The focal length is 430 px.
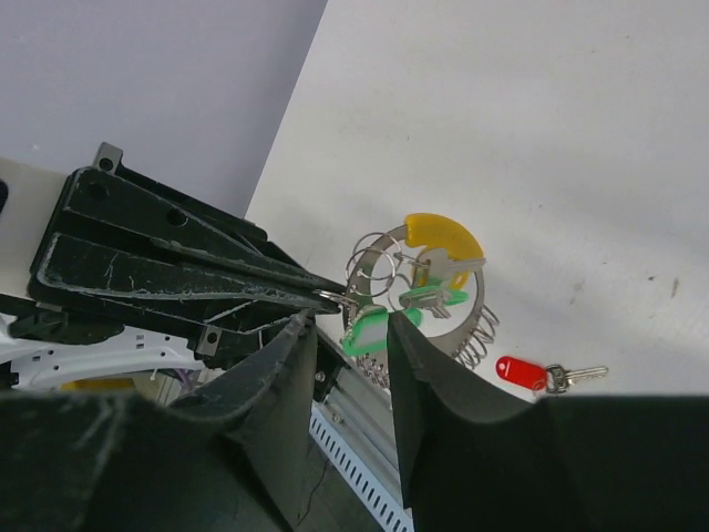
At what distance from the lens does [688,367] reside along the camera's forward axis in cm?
30.7

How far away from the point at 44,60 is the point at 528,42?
23.62 inches

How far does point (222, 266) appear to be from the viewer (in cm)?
19.0

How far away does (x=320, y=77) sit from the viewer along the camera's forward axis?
670mm

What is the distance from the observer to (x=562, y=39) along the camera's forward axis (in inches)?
16.04

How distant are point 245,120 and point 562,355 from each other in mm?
635

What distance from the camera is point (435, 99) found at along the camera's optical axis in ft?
1.654

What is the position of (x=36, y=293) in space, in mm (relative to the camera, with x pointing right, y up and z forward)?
(-132, -10, 175)

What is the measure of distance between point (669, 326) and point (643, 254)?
2.28 inches

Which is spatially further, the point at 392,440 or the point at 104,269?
the point at 392,440

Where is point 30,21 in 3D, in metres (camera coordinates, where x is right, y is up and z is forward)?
(-0.409, 0.310, 0.538)

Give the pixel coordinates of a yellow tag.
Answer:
(443,235)

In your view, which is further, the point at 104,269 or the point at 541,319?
the point at 541,319

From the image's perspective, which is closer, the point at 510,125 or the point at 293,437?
the point at 293,437

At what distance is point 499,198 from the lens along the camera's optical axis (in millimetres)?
430

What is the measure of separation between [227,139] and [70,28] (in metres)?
0.260

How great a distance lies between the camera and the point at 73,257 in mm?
175

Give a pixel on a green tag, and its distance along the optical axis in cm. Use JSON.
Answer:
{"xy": [371, 330], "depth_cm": 19.2}

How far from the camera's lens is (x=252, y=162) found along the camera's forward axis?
800 mm
